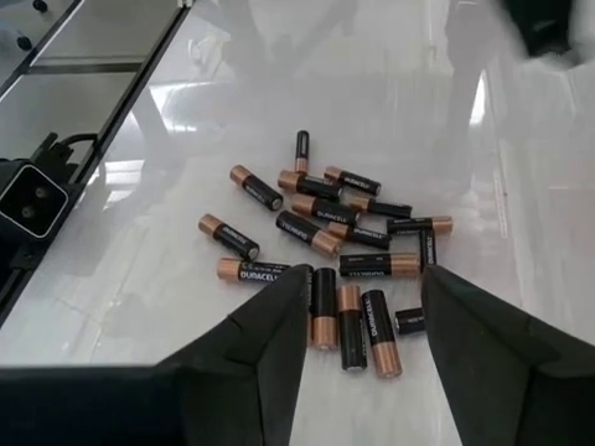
lens-to-spot at (207, 96) distance ... 39.2 centimetres.
the spot at (352, 164) z distance from camera ... 30.9 centimetres.
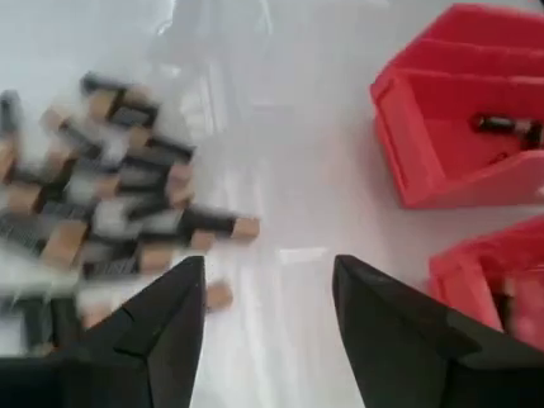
lens-to-spot at (518, 256) distance ... 27.3 centimetres.
the spot at (220, 383) z distance from camera ... 22.0 centimetres.
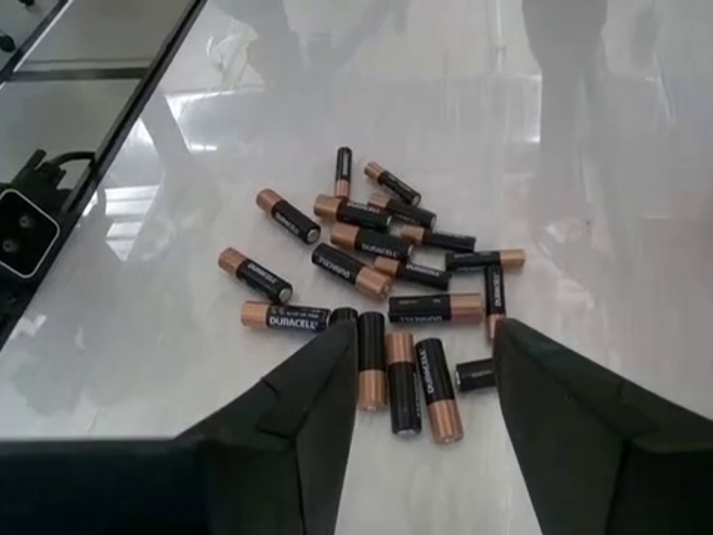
lens-to-spot at (600, 388) distance ... 7.1 centimetres.
the spot at (585, 106) z distance from camera ... 31.9 centimetres.
